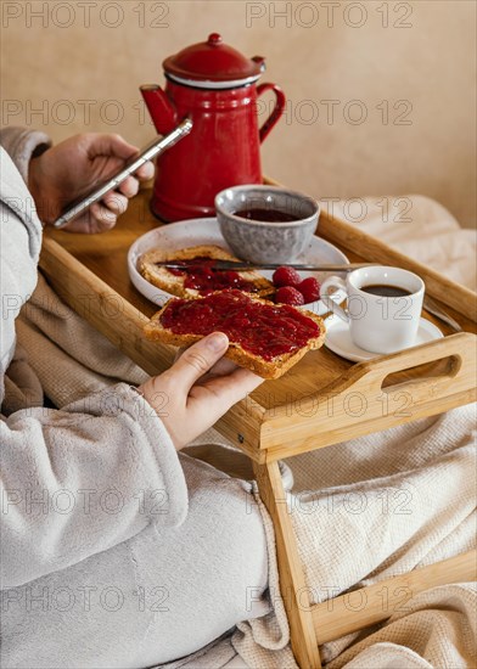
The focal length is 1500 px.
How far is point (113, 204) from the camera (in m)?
1.456
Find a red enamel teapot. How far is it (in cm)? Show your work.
Location: (213, 125)
Edges: (186, 218), (225, 45)
Size in pixels = sqrt((225 - 186)**2 + (218 - 45)**2) = 177 px
Real size ~ 17.9 cm
Distance = focal length * real size / size in pixels = 1500 * 17.9 / 177 = 151.7 cm
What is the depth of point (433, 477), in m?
1.386
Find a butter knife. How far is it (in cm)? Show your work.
Location: (269, 265)
Edges: (155, 263), (374, 263)
Size in pixels = 374 - 155 = 219 px
Real size ~ 20.5 cm
Distance = focal length * real size / size in pixels = 1500 * 20.5 / 219 = 140.4 cm
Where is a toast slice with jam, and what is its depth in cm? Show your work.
Location: (243, 329)
Edges: (153, 315), (323, 342)
Size in pixels = sqrt((323 - 153)**2 + (342 - 315)**2) = 172 px
Real size ~ 14.0 cm
Distance = focal length * real size / size in pixels = 1500 * 14.0 / 172 = 122.1 cm
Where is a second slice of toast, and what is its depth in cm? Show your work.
Location: (201, 276)
Edges: (138, 264), (271, 284)
Size in pixels = sqrt((271 - 138)**2 + (284 - 264)**2) = 134 px
Real size ~ 12.5 cm
Distance = focal length * real size / size in pixels = 1500 * 12.5 / 134 = 139.9 cm
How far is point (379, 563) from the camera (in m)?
1.335
